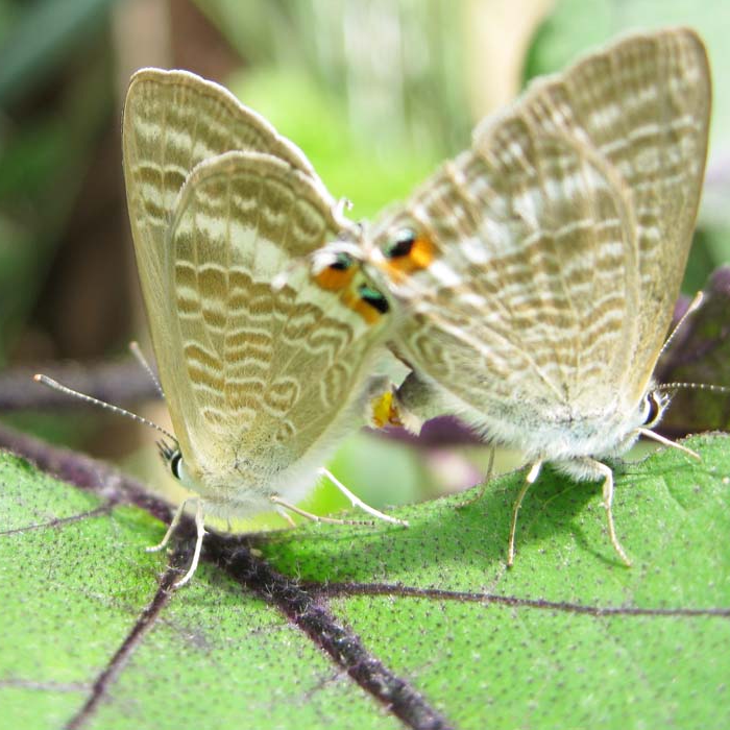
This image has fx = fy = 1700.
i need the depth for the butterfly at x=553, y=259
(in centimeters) ~5.9 cm
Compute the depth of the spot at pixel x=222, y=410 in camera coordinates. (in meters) ~0.062 m
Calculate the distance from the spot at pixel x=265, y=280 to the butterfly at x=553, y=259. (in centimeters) ~1.0 cm
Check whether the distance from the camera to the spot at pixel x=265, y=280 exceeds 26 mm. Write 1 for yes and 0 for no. 1
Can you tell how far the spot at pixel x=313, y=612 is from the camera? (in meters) ~0.054 m
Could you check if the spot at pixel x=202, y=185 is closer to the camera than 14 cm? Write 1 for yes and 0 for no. 1
